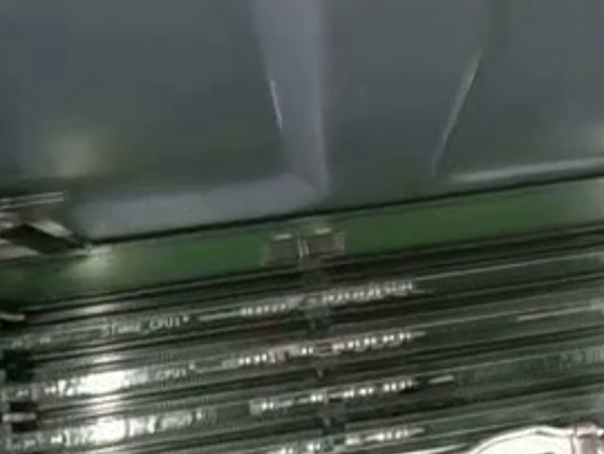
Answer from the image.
(1) I'd like to know which is nearer the camera: the spot at x=497, y=30 or the spot at x=345, y=101. Format: JSON
Solution: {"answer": "spot at x=497, y=30"}
(2) Between the spot at x=197, y=150 and the spot at x=166, y=430, what's closest to the camera? Format: JSON
Solution: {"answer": "spot at x=197, y=150"}
(3) need distance the spot at x=497, y=30 to the spot at x=345, y=101
Report lengths in inches. Format: JSON
Solution: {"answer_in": 1.1}
(4) For this image, determine the depth of the spot at x=159, y=242. Report lengths in inches. Format: JSON
Solution: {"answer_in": 7.6}
(5) Estimate the camera's range to the spot at x=7, y=21. Report lengths in inches. Format: JSON
Solution: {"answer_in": 4.1}
(6) What's the depth to the spot at x=104, y=148? Report lengths in inches. Format: JSON
Solution: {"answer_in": 5.9}
(7) What's the length of the vector from the spot at x=197, y=150 to the spot at x=159, y=242? Report lengths in inches. Format: JSON
Solution: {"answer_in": 1.6}
(8) Kindly provide the distance between the spot at x=7, y=21 and the spot at x=166, y=430. Report lengths in inches. Format: JSON
Solution: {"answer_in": 4.0}
